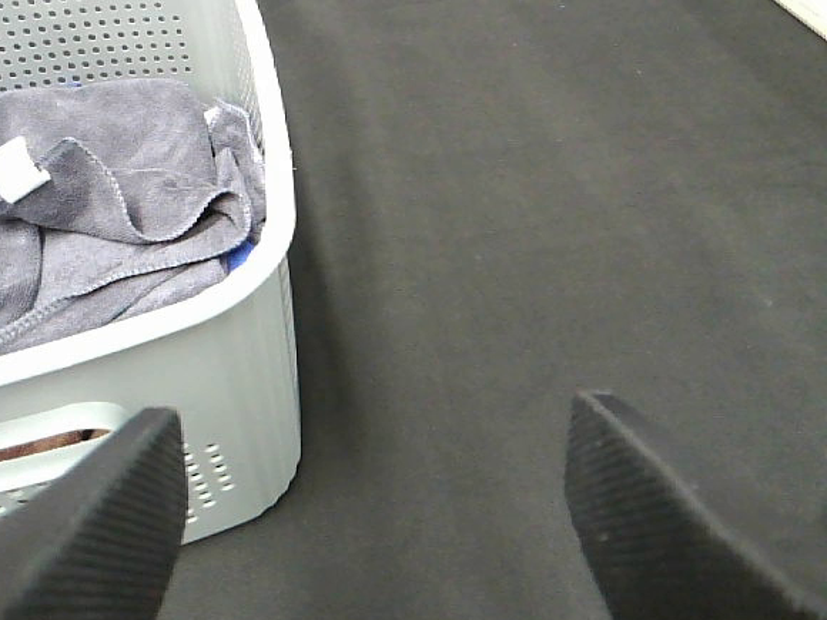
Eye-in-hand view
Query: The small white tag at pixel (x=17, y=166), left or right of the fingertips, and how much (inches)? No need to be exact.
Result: About 7 in left.
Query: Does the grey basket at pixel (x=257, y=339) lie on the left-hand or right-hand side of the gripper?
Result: Left.
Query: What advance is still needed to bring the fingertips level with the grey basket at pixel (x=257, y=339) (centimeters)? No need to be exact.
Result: Approx. 13 cm.
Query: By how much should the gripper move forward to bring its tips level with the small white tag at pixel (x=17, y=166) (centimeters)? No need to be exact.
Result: 27 cm along the approach axis.
